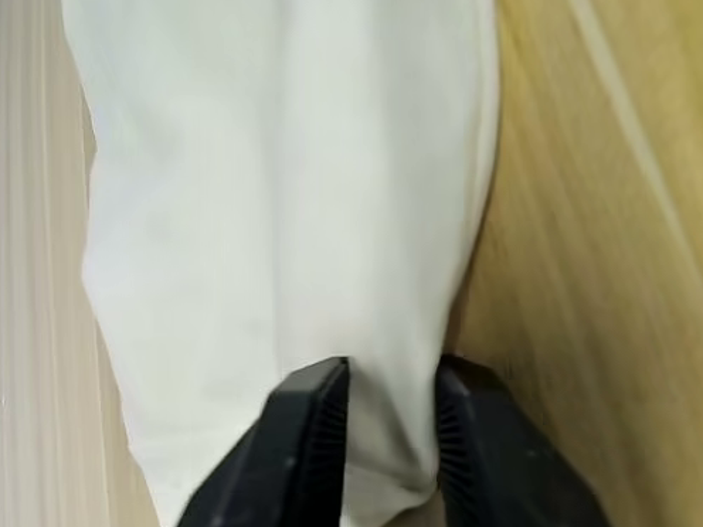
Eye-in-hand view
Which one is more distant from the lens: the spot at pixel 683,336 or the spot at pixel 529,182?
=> the spot at pixel 529,182
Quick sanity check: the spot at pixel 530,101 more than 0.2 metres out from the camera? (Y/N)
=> N
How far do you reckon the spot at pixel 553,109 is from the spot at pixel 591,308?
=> approx. 0.040 metres
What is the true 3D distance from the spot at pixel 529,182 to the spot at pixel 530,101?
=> approx. 0.016 metres
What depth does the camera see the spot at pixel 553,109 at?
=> approx. 0.086 metres
